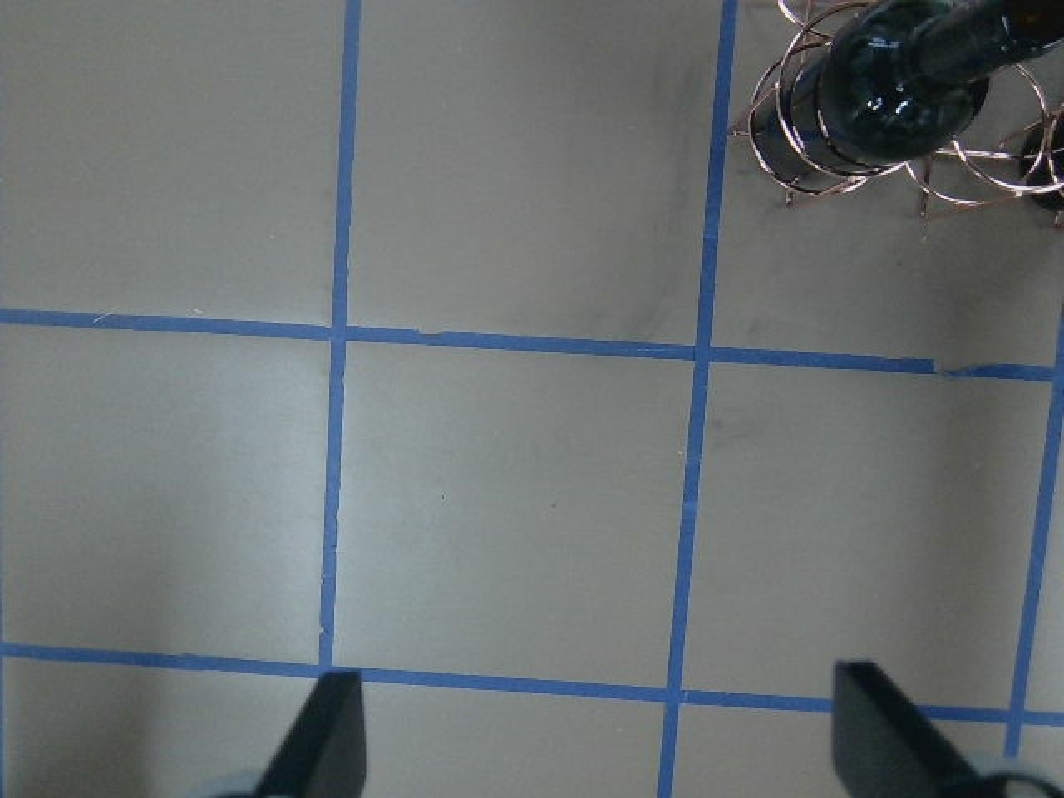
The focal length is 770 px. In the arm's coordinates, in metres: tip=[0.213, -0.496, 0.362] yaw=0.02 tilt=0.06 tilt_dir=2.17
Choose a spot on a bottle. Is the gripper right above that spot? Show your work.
Bottle: at (876, 98)
Spot straight below the gripper: (574, 462)
Error right in the picture: about 0.131 m
Error up in the picture: about 0.179 m
Picture right, in the arm's axes = (cos(yaw), sin(yaw)) = (cos(0.02), sin(0.02)) = (1.000, 0.020)
Picture up, in the arm's axes = (-sin(yaw), cos(yaw)) = (-0.020, 1.000)
Move = error right * picture right + error up * picture up = 0.131 * (1.000, 0.020) + 0.179 * (-0.020, 1.000) = (0.127, 0.182) m
Goal = tip + move = (0.213, -0.496) + (0.127, 0.182) = (0.340, -0.314) m
Distance to move = sqrt(0.127^2 + 0.182^2) = 0.222 m
Lined up (within 0.02 m)? 0.222 >= 0.02, so no
